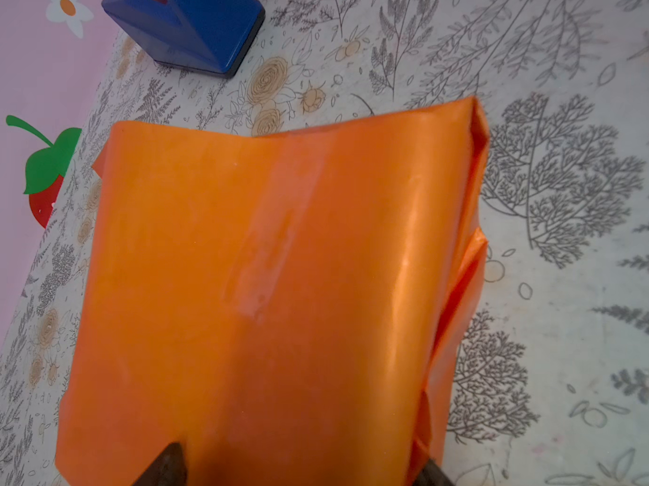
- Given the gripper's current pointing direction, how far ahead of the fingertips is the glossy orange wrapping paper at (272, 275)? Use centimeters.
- 2.3 cm.
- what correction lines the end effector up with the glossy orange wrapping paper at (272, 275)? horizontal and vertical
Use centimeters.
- 0.6 cm to the left; 4.6 cm up.
